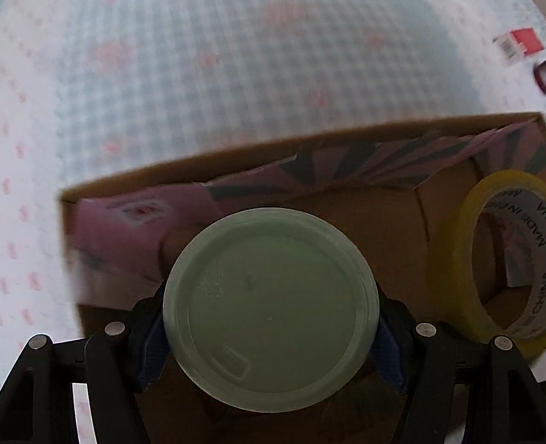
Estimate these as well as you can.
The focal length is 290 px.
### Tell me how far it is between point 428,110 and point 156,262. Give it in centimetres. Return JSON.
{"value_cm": 26}

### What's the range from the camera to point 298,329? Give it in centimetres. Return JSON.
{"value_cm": 9}

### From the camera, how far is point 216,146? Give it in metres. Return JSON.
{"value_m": 0.20}

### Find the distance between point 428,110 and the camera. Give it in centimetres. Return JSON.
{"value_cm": 23}

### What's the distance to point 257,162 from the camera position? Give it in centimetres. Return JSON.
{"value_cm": 12}

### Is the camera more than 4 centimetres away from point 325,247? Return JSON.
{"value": true}

